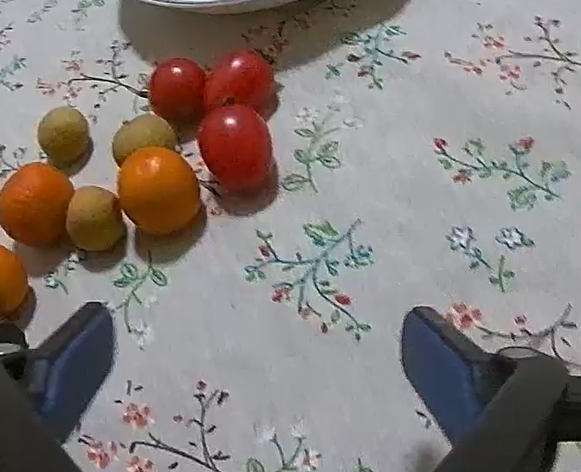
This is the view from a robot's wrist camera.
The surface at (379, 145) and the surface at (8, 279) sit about 6 inches from each other.
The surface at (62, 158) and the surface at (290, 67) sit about 5 inches from each other.
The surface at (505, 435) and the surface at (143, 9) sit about 13 inches from each other.
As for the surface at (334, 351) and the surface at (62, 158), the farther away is the surface at (62, 158).
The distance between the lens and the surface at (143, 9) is 14 inches.
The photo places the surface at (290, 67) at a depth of 12 inches.
